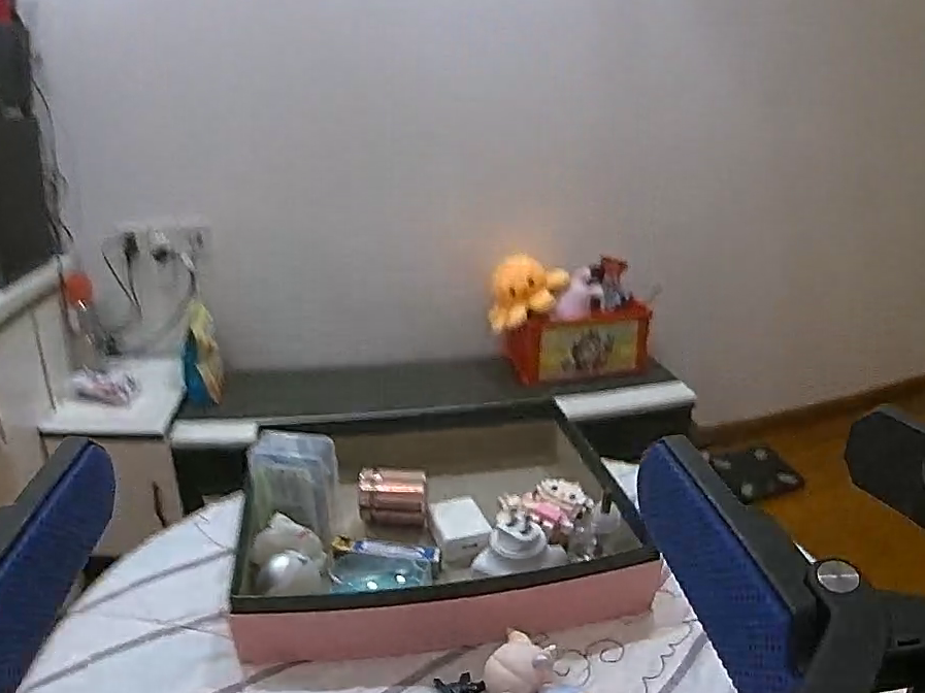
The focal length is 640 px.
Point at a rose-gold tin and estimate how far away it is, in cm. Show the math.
Pixel: (393, 495)
Edges: (358, 500), (427, 500)
Apparent span = 427 - 358 = 69 px
Actual span ~ 5.2 cm
Distance from the camera = focal length * actual span / apparent span = 640 * 5.2 / 69 = 48.2 cm
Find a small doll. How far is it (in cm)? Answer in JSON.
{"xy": [535, 679], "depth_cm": 28.1}
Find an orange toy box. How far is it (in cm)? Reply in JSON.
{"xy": [582, 338], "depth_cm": 137.7}
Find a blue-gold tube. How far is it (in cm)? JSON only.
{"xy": [386, 550], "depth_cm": 40.9}
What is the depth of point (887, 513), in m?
1.198
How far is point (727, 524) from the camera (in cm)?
7.4
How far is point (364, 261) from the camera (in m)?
1.528
